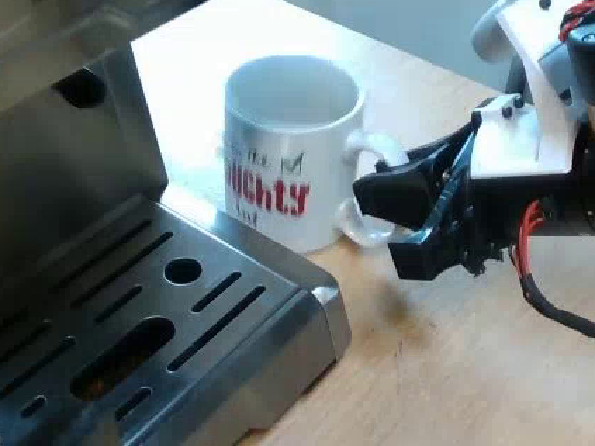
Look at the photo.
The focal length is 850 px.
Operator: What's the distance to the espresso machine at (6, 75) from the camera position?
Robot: approx. 0.236 metres
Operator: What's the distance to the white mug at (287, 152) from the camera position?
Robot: approx. 0.462 metres
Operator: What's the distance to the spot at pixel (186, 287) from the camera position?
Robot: approx. 0.420 metres
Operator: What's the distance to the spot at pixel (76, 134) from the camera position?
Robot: approx. 0.414 metres
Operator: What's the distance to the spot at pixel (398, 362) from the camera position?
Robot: approx. 0.460 metres
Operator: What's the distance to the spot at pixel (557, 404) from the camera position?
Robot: approx. 0.441 metres
